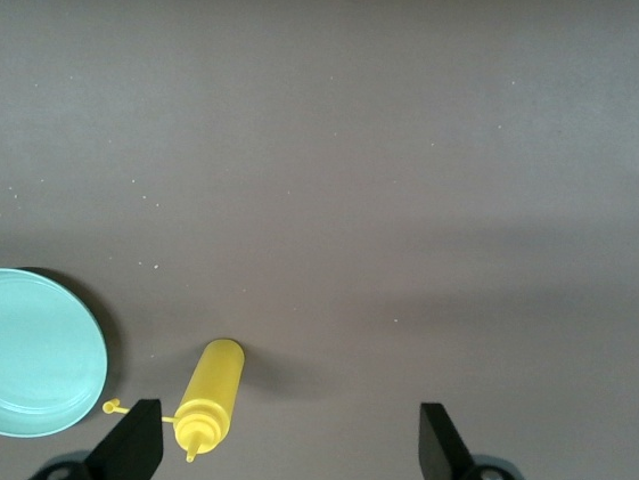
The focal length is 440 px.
Estimate the camera's range to point (417, 169). Report lengths in m. Answer in a sentence. Answer: Point (417, 169) sits about 0.471 m away.
Estimate the camera's range to point (371, 249). Report lengths in m. Answer in a sentence. Answer: Point (371, 249) sits about 0.486 m away.
Estimate the camera's range to point (419, 8). Report lengths in m. Answer in a sentence. Answer: Point (419, 8) sits about 0.443 m away.
Estimate the camera's range to point (189, 189). Report lengths in m. Answer in a sentence. Answer: Point (189, 189) sits about 0.474 m away.
Estimate the camera's range to point (425, 10). Report lengths in m. Answer in a sentence. Answer: Point (425, 10) sits about 0.444 m away.
Estimate the camera's range to point (337, 159). Report lengths in m. Answer in a sentence. Answer: Point (337, 159) sits about 0.469 m away.
What's the distance from my viewpoint to point (615, 302)? Report lengths in m. Tell me briefly. Answer: Close to 0.497 m.
